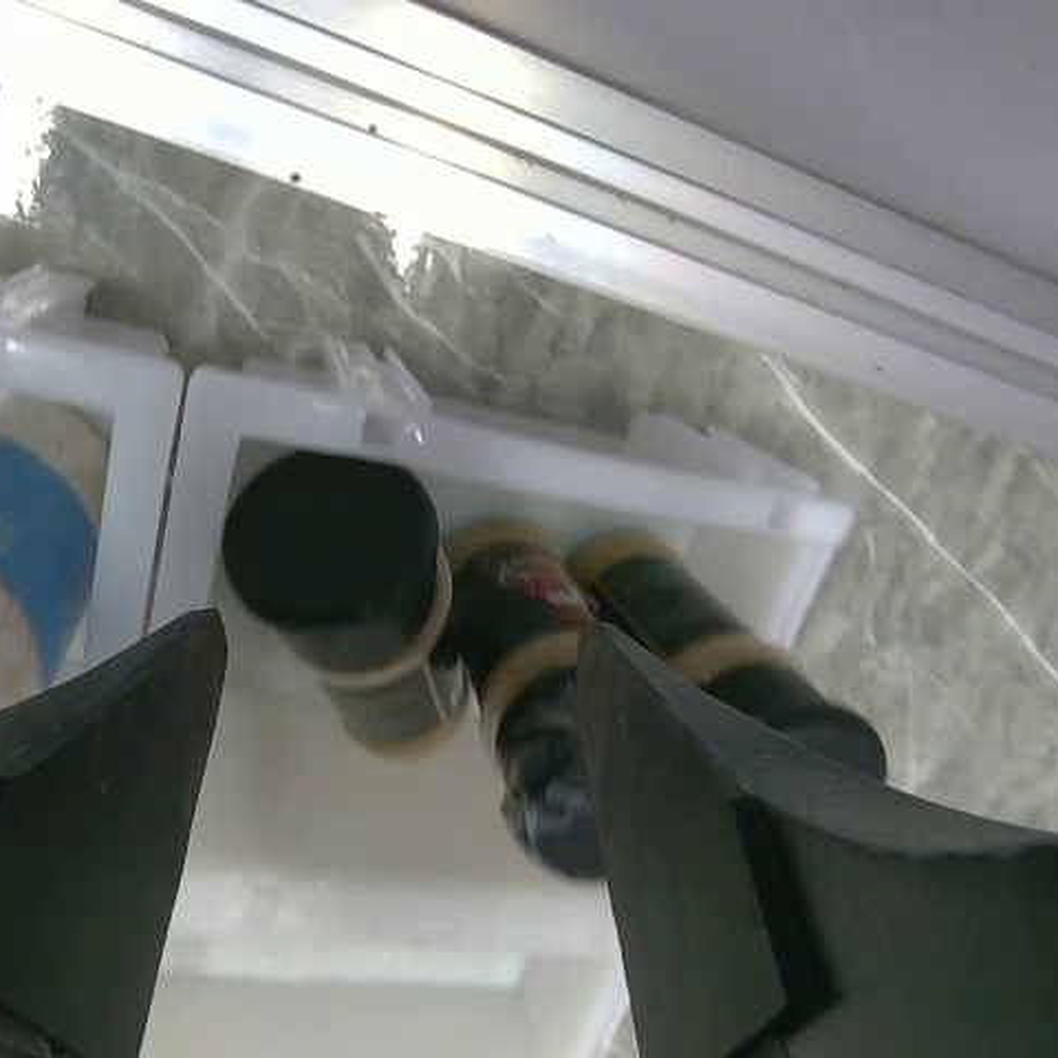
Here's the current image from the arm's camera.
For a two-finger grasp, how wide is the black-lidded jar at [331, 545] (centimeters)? Approx. 3.7 cm
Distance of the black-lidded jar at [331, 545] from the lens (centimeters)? Approx. 17.1 cm
